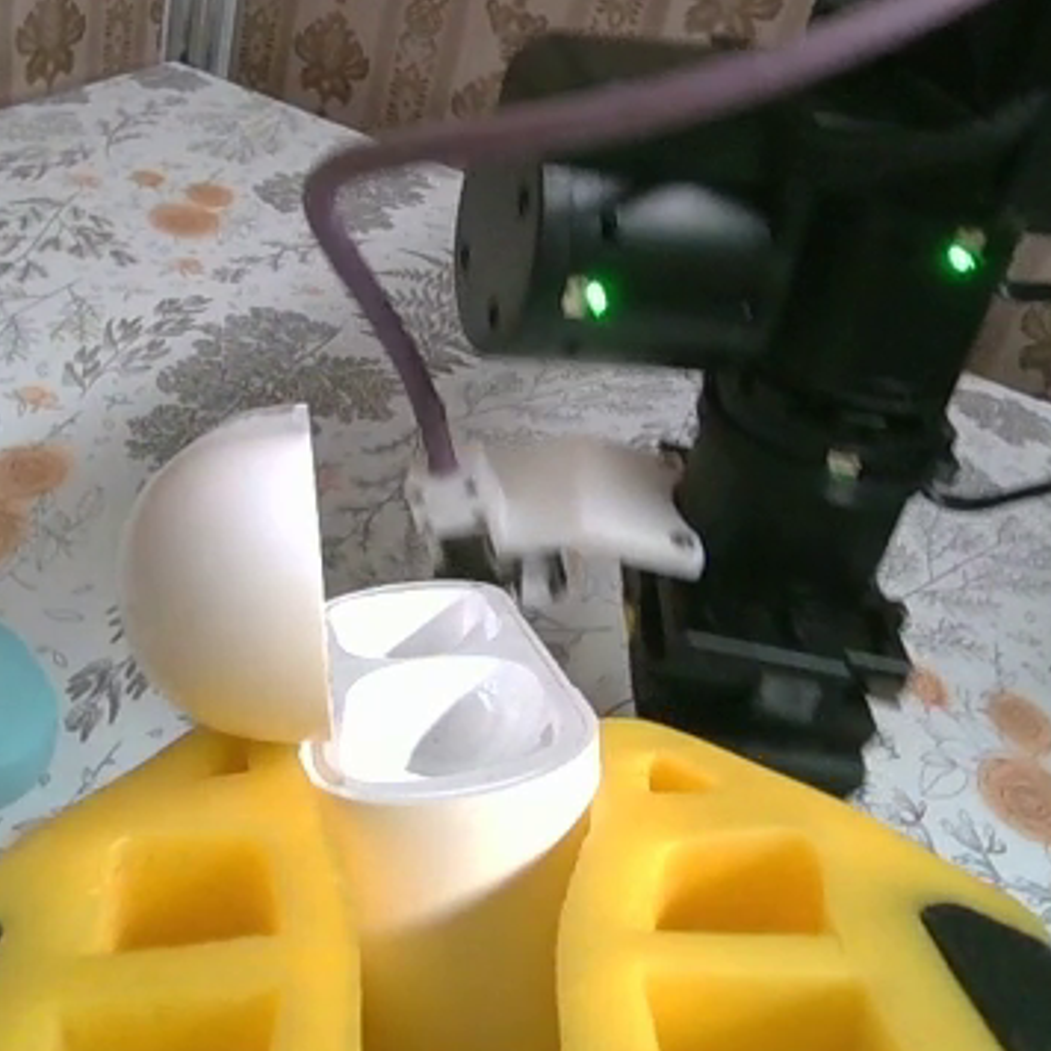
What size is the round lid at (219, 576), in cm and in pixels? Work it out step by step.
Physical span ≈ 2.0 cm
Edge pixels: (209, 433), (231, 733)
Span in pixels = √((231 − 209)² + (733 − 433)²) = 301 px
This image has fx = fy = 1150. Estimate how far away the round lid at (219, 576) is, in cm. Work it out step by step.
Distance from the camera = focal length × physical span ÷ span in pixels = 1150 × 2.0 ÷ 301 = 7.6 cm
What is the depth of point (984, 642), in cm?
48.5
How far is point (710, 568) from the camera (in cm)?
29.6
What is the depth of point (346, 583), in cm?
43.6
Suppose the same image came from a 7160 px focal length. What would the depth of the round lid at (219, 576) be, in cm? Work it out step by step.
Distance from the camera = focal length × physical span ÷ span in pixels = 7160 × 2.0 ÷ 301 = 47.6 cm
